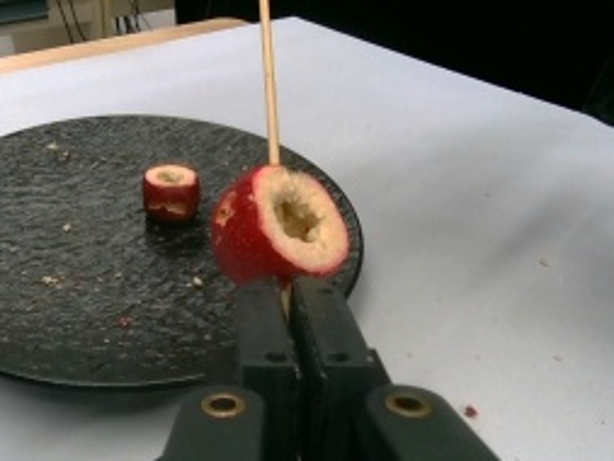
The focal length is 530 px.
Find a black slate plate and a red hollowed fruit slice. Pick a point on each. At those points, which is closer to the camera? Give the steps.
Black slate plate: pixel (74, 297), depth ≈ 21.3 cm
Red hollowed fruit slice: pixel (171, 188), depth ≈ 25.1 cm
Depths: 21.3 < 25.1
Answer: black slate plate
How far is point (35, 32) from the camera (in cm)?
136.6
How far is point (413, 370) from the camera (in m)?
0.214
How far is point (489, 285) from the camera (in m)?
0.259
